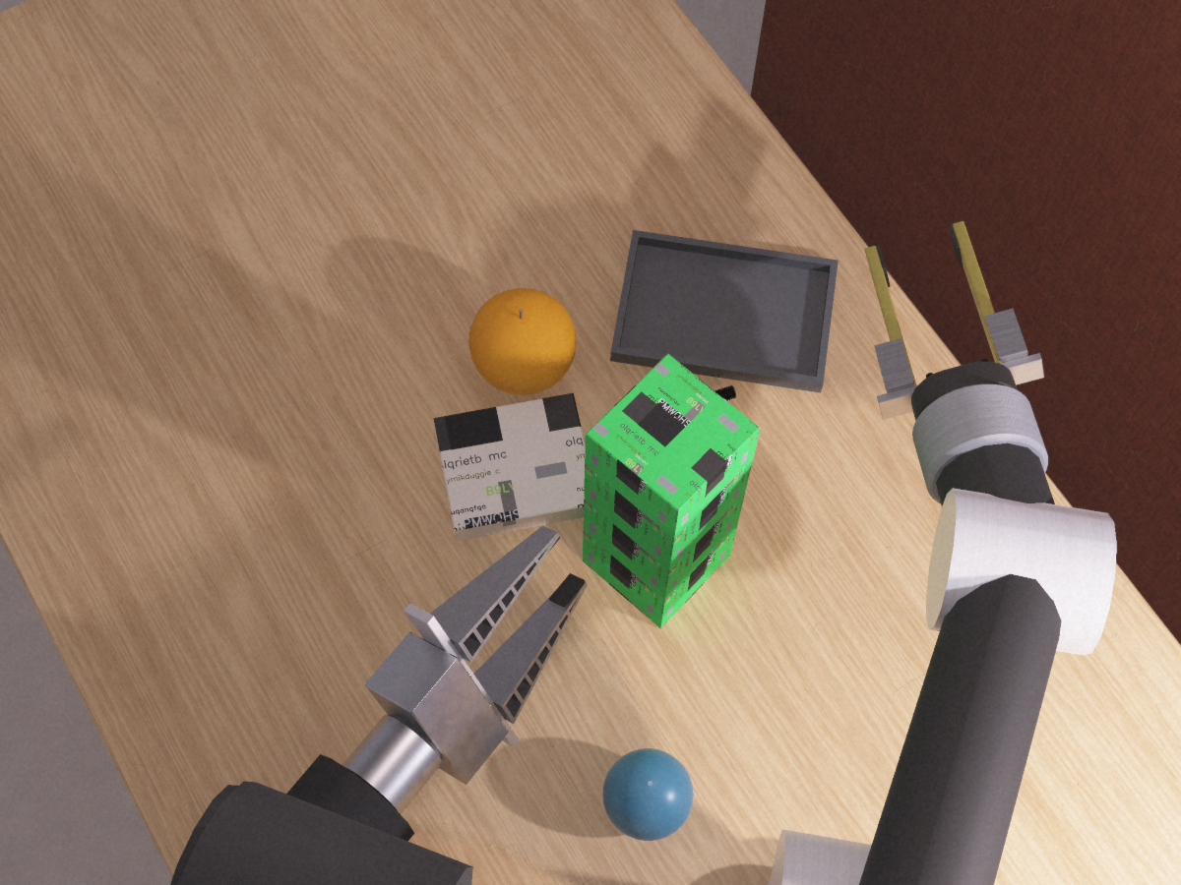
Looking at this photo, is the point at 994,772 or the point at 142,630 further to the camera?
the point at 142,630

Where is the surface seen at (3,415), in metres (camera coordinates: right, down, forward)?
(-0.411, -0.019, 1.227)

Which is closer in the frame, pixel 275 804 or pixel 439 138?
pixel 275 804

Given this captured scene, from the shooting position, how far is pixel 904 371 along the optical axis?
110.5cm

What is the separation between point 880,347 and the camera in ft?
3.680

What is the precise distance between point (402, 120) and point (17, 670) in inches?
41.74

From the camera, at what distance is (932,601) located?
102.1 centimetres

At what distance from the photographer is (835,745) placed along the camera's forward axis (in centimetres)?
113.5

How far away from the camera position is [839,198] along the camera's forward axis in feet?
6.874

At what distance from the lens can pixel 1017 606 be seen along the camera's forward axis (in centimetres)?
96.0

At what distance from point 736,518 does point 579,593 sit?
123mm

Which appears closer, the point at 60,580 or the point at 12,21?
the point at 60,580

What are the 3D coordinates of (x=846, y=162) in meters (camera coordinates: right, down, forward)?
(0.297, -0.325, 2.032)

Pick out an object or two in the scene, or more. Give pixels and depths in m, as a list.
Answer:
- box (664, 489): 0.987 m

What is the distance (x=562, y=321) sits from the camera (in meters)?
1.198

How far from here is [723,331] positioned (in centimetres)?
125.9

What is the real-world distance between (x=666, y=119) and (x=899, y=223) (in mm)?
713

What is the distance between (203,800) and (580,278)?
1.486ft
